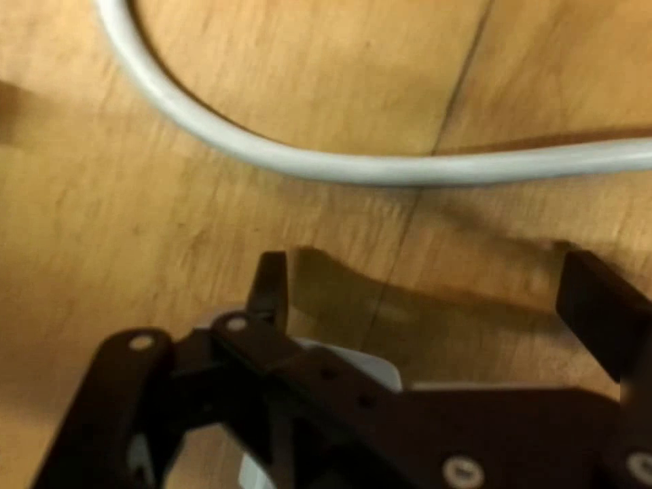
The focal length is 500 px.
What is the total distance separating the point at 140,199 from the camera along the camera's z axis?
161 mm

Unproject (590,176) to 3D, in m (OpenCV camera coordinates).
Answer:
(0.078, -0.020, 0.145)

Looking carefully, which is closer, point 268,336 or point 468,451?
point 468,451

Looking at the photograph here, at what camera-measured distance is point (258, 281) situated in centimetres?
13.8

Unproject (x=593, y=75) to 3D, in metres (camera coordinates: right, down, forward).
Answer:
(0.077, -0.048, 0.140)

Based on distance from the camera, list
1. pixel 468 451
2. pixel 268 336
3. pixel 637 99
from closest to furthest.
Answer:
1. pixel 468 451
2. pixel 268 336
3. pixel 637 99

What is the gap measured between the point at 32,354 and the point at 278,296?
99 mm

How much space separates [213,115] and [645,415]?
0.128m

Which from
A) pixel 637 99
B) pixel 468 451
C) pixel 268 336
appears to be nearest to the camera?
pixel 468 451

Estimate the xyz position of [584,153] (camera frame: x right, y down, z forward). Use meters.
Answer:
(0.073, -0.026, 0.138)

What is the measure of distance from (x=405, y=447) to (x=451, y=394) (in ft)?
0.083

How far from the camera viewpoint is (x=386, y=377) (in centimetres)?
16.0

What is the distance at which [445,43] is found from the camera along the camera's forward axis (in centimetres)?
14.3

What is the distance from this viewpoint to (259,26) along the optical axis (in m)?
0.147

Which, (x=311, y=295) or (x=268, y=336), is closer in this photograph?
(x=268, y=336)

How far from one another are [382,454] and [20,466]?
16.8 cm

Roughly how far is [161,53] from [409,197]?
8.5 centimetres

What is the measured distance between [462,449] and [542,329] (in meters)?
0.100

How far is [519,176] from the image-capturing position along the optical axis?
140mm

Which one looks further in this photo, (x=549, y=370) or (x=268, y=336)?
(x=549, y=370)

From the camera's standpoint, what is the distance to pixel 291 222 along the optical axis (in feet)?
0.516

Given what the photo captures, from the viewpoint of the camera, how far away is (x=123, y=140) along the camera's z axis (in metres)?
0.158

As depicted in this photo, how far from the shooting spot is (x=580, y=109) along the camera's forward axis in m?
0.142
